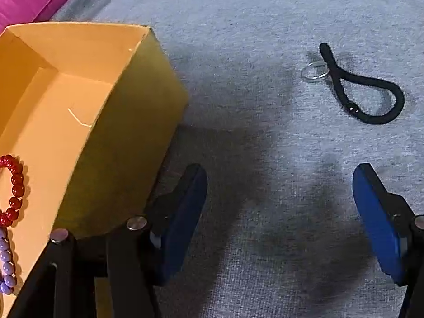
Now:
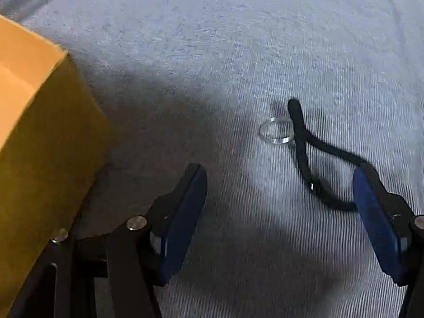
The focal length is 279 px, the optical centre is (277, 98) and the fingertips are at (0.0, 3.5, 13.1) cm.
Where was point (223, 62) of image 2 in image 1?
[262, 31]
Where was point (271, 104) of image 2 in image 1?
[307, 54]
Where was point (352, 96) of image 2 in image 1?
[372, 38]
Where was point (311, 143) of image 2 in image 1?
[344, 78]
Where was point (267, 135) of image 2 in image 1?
[308, 76]
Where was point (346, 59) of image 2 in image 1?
[363, 11]
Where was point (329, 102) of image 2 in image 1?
[354, 45]
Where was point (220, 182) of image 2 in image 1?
[275, 121]
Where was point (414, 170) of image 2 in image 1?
out of view
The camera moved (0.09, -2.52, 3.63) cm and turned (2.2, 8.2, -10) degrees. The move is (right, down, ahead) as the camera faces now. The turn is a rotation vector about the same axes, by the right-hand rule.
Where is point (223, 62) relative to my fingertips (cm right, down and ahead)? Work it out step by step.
Match in image 1: (262, 31)
Lens distortion: small
Corrected for the turn = (262, 31) rotated by (-2.2, -8.2, 10) degrees = (233, 36)
Shift in y = 36 - 62 = -26 px
Pixels from centre = 36 - 98 = -62 px
Depth = (focal length * move down - pixels from centre * move ahead) / shift = (279 * (-2.52) - (-62) * 3.63) / (-26) = (-703.08 - (-225.06)) / (-26) = -478.02 / (-26) = 18.4 cm
Right of the camera = (x - centre x) * depth / focal length = (223 - 277) * 18.4 / 279 = -3.6 cm
Down from the camera = (y - centre y) * depth / focal length = (62 - 98) * 18.4 / 279 = -2.4 cm
Offset = (right, down, depth) - fingertips = (-3.6, -2.4, 18.4) - (0.0, 3.5, 13.1) = (-3.6, -5.9, 5.3) cm
Between the fingers? no
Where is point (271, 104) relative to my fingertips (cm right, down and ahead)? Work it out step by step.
Match in image 1: (307, 54)
Lens distortion: small
Corrected for the turn = (307, 54) rotated by (-2.2, -8.2, 10) degrees = (273, 67)
Shift in y = 67 - 104 = -37 px
Pixels from centre = 67 - 98 = -31 px
Depth = (focal length * move down - pixels from centre * move ahead) / shift = (279 * (-2.52) - (-31) * 3.63) / (-37) = (-703.08 - (-112.53)) / (-37) = -590.55 / (-37) = 16.0 cm
Right of the camera = (x - centre x) * depth / focal length = (271 - 277) * 16.0 / 279 = -0.3 cm
Down from the camera = (y - centre y) * depth / focal length = (104 - 98) * 16.0 / 279 = 0.3 cm
Offset = (right, down, depth) - fingertips = (-0.3, 0.3, 16.0) - (0.0, 3.5, 13.1) = (-0.3, -3.2, 2.9) cm
Between the fingers? no
